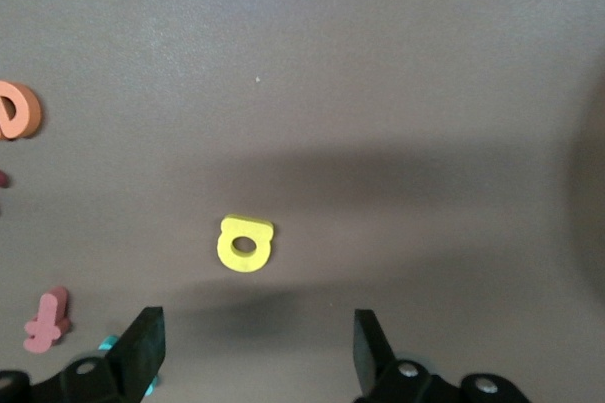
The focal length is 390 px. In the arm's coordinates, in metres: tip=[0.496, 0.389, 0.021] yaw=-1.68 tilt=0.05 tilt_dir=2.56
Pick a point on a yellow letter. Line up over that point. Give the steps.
Yellow letter: pixel (245, 243)
Spot straight below the gripper: (266, 294)
Error right in the picture ≈ -0.009 m
Error up in the picture ≈ 0.027 m
Picture right, in the arm's axes = (cos(yaw), sin(yaw)) = (cos(-1.68), sin(-1.68)) = (-0.109, -0.994)
Picture up, in the arm's axes = (-sin(yaw), cos(yaw)) = (0.994, -0.109)
Move = error right × picture right + error up × picture up = -0.009 × (-0.109, -0.994) + 0.027 × (0.994, -0.109) = (0.028, 0.006) m
Target = tip + move = (0.496, 0.389) + (0.028, 0.006) = (0.524, 0.395) m
Distance to move = √(0.028² + 0.006²) = 0.029 m
Lined up before the move (within 0.02 m)? 0.029 ≥ 0.02, so no
